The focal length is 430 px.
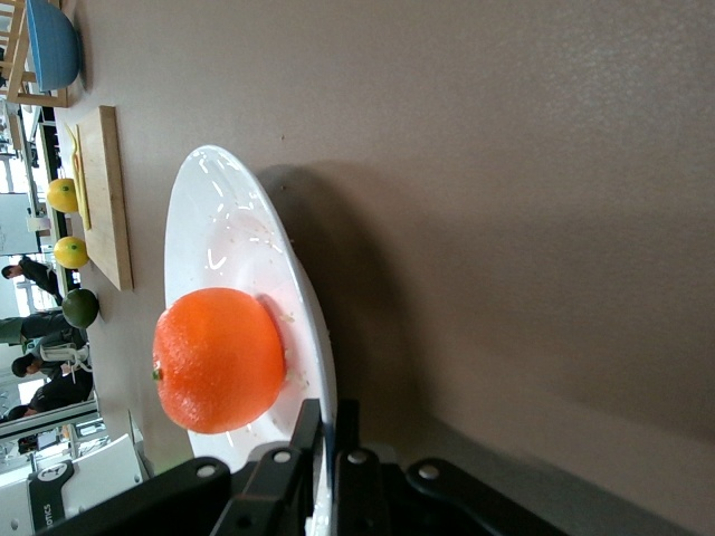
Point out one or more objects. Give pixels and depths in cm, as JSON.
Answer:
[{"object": "orange", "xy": [219, 361], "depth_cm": 18.8}, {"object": "plate", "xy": [219, 222], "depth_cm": 23.5}]

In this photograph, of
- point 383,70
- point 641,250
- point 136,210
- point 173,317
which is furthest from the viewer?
point 136,210

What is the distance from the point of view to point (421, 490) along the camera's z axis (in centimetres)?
10.5

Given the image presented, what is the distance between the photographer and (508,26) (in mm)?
119

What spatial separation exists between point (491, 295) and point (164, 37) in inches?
14.02

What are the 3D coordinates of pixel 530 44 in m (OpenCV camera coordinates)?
(0.046, -0.061, 0.116)

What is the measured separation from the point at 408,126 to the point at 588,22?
0.064m

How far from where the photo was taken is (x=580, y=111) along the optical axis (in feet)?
0.354

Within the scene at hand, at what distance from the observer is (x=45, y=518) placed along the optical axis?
60.6 centimetres

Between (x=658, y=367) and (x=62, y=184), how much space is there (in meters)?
0.960

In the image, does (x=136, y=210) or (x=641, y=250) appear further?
(x=136, y=210)

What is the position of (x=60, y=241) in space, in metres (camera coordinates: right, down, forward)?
(-0.610, -0.057, 0.872)

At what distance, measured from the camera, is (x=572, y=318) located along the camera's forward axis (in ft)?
0.381

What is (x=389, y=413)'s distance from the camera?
0.593ft

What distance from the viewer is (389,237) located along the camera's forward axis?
0.168 metres

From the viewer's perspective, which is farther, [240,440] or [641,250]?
[240,440]

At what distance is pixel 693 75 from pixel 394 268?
10.4cm

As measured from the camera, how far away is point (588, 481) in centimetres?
11.8
